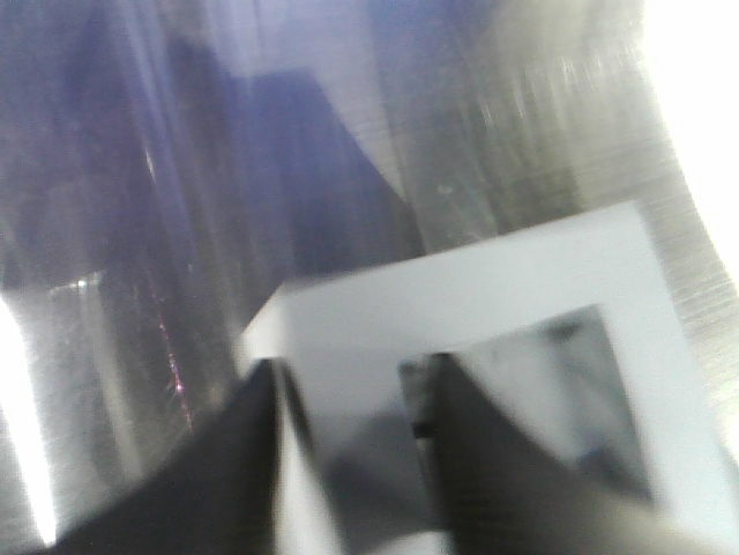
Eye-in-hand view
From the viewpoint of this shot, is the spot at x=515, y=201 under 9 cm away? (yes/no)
No
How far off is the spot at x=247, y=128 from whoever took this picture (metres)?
0.203 m
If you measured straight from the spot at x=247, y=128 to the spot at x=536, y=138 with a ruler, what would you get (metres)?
0.106 m
